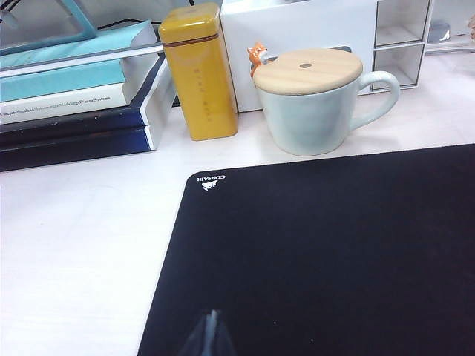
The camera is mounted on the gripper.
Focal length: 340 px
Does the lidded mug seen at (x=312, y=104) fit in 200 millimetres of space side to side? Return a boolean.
True

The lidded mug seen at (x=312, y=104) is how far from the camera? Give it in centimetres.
Approximately 29.1 centimetres

